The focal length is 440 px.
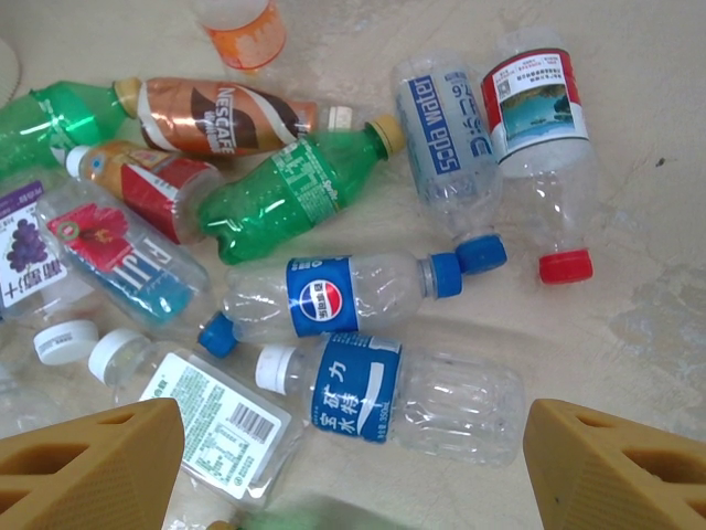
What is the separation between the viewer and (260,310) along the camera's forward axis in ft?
0.92

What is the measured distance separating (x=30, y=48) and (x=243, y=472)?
1.572ft

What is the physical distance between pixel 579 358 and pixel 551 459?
0.24m

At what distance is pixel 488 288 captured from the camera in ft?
1.04

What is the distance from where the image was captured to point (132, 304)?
0.940ft

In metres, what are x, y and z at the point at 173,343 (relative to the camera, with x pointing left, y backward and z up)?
(0.124, -0.304, -0.057)

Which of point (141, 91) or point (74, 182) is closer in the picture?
point (74, 182)

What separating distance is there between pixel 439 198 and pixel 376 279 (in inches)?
2.77

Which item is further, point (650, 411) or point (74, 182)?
point (74, 182)

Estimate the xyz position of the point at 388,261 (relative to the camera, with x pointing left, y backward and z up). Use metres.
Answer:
(-0.025, -0.279, 0.001)

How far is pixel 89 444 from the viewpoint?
0.233 feet

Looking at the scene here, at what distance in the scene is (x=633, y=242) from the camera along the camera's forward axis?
0.31m

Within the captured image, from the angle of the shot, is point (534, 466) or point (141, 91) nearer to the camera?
point (534, 466)

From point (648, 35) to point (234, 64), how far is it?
34.0cm

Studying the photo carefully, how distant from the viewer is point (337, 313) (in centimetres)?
27.8

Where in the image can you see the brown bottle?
[233, 116]

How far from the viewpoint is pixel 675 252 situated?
306mm

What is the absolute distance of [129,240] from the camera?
0.968ft
